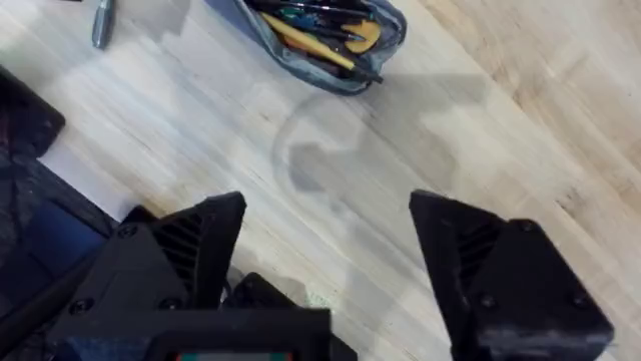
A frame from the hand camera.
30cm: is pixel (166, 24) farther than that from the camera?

yes

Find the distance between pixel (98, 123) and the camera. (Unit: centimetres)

45.1cm

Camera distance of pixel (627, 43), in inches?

15.9in

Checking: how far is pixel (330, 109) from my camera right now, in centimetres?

43.6cm

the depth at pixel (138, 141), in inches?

17.9in

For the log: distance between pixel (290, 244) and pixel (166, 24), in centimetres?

30.3cm

